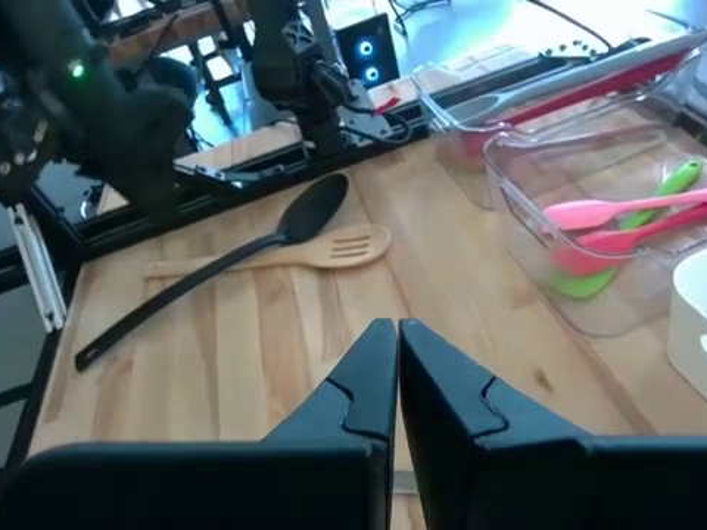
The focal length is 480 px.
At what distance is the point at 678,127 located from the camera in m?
0.51

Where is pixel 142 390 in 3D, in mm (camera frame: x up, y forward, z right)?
(-119, 455, -200)

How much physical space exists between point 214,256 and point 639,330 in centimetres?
43.4

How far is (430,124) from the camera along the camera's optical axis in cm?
53.7

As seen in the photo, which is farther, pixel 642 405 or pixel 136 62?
pixel 136 62

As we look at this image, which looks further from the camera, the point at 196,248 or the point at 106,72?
the point at 196,248

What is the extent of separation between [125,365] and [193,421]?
11.8 cm

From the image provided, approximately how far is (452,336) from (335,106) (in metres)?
0.32

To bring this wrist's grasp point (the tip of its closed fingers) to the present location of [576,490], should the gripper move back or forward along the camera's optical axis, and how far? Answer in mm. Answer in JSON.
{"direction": "back", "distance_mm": 70}

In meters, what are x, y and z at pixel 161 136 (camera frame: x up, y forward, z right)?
(0.092, 0.343, -0.137)

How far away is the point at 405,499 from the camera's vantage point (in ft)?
1.07

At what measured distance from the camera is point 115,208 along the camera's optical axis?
66.1 cm

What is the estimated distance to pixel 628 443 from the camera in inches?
1.41

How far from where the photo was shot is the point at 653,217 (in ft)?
1.41

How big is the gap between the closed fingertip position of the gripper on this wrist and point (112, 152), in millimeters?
316

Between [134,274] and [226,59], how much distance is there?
8.492ft

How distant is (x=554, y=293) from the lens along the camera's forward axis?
0.41 metres

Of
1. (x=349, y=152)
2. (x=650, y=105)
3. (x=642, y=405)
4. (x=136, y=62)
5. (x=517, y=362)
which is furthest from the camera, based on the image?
(x=136, y=62)

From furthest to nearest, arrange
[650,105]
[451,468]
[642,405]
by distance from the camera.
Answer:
[650,105] → [642,405] → [451,468]

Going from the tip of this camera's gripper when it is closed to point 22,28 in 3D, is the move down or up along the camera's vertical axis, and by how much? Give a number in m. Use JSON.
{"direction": "up", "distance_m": 0.169}

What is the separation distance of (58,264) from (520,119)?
1.910 feet

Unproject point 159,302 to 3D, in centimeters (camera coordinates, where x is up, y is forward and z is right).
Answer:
(-4.0, 51.5, -20.7)

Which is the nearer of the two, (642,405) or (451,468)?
(451,468)

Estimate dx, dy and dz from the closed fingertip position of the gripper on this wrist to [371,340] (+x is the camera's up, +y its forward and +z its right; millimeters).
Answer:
(3, -17, -8)

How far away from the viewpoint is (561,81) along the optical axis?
0.49 meters

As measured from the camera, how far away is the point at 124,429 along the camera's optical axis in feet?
1.41

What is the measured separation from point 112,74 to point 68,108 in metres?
0.04
